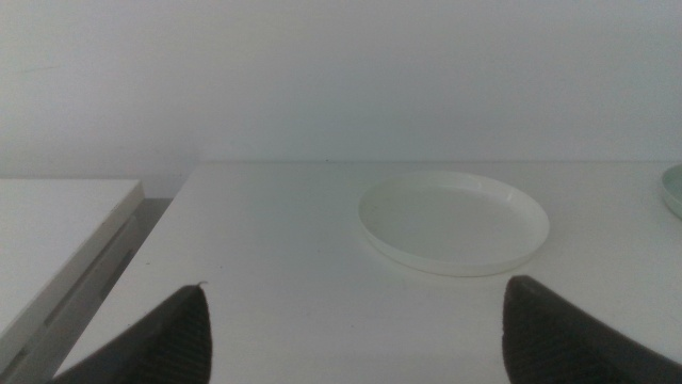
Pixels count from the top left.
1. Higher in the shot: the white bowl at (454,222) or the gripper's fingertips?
the white bowl at (454,222)
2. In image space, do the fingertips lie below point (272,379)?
no
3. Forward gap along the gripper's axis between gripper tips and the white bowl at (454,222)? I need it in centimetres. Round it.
34cm
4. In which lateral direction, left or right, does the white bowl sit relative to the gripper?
right
